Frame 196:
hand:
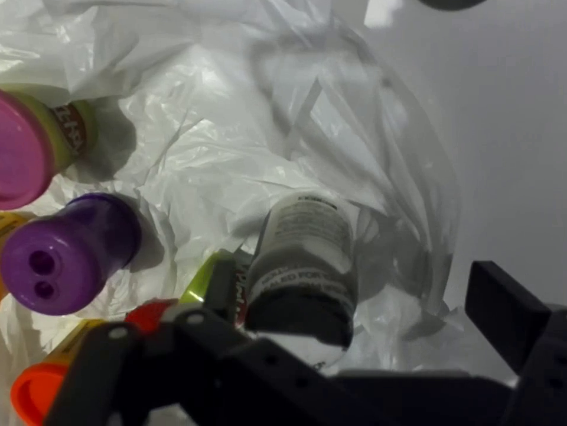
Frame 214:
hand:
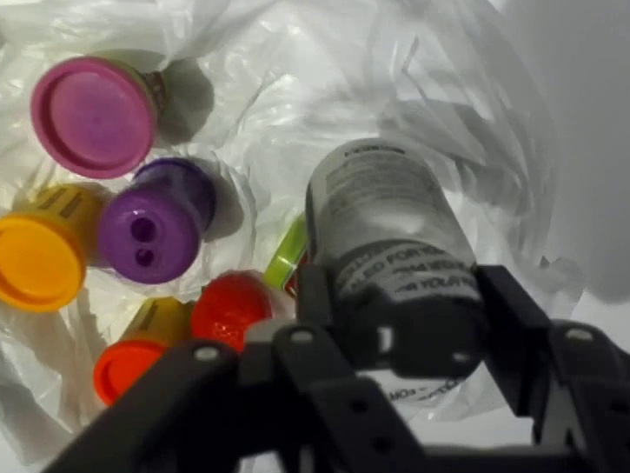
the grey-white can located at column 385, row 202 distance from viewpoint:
188 millimetres.
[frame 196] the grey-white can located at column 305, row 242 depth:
169 millimetres.
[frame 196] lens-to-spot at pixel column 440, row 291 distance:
205 millimetres.
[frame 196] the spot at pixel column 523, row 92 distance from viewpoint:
195 millimetres.
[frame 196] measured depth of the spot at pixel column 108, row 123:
214 millimetres.
